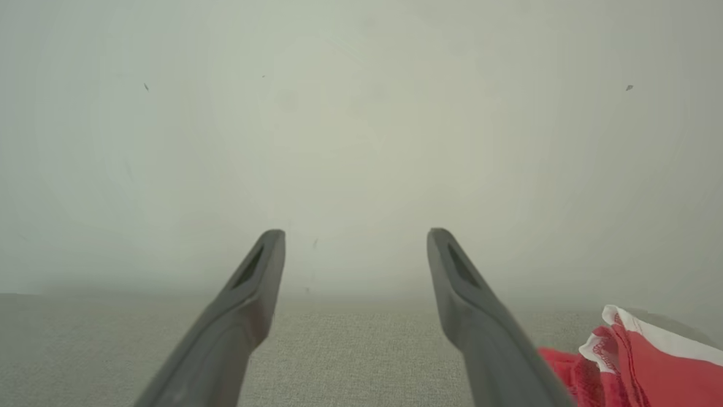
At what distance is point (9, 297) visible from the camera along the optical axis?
0.505 metres

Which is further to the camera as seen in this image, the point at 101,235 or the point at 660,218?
the point at 101,235

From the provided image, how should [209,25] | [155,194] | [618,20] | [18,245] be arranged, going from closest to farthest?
1. [618,20]
2. [209,25]
3. [155,194]
4. [18,245]

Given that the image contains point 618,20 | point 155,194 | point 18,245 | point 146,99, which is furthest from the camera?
point 18,245

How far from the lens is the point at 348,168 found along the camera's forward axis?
0.461 m

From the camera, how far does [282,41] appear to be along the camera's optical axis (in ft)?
1.309

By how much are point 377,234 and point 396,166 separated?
10.7 centimetres

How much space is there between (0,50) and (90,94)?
5.61 inches

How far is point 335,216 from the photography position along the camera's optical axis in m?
0.499

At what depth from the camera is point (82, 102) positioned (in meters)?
0.482

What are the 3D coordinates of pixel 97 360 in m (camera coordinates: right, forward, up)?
(-0.271, 0.362, -0.161)

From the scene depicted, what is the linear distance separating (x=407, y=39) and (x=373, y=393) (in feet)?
1.131

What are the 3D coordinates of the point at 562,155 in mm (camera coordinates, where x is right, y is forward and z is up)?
(231, 407, 55)

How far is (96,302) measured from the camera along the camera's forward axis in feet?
1.546

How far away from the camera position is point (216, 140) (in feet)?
1.558

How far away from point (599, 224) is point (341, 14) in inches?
15.51

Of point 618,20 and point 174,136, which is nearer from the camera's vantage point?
point 618,20

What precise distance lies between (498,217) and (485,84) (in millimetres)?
169

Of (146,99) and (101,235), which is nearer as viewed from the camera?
(146,99)

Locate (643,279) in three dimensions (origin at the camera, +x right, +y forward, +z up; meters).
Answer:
(0.373, 0.462, -0.101)

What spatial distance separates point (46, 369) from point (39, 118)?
1.183ft

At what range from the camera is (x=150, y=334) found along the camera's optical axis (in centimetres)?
39.4

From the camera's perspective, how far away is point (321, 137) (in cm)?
44.7
